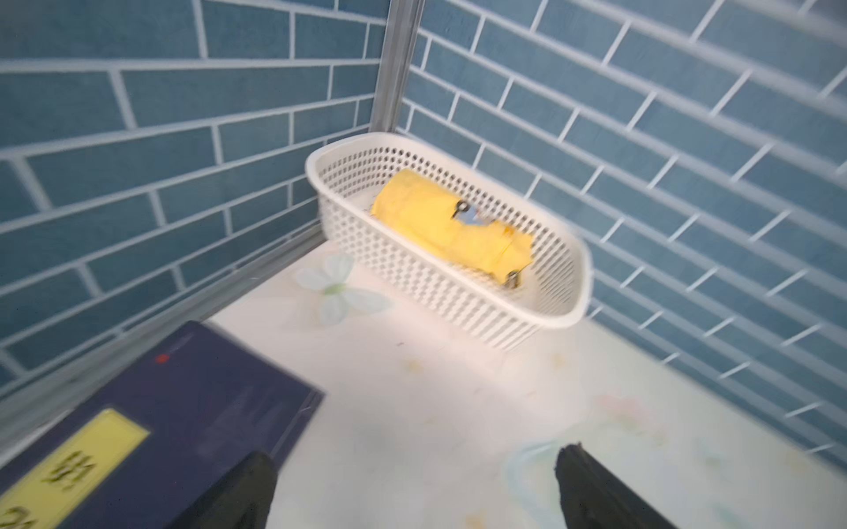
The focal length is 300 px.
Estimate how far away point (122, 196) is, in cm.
23.6
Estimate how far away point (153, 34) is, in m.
0.20
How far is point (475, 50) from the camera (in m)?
0.41
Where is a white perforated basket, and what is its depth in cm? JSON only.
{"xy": [581, 274], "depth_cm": 35.8}
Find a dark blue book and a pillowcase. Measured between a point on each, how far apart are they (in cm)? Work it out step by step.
Dark blue book: pixel (193, 402), depth ≈ 22.6 cm
Pillowcase: pixel (448, 223), depth ≈ 42.9 cm
Gap in the image plane ≈ 27.2 cm
Depth gap = 42.9 - 22.6 = 20.3 cm
Distance = √(gap in the image plane² + depth gap²) = √(27.2² + 20.3²) = 33.9 cm
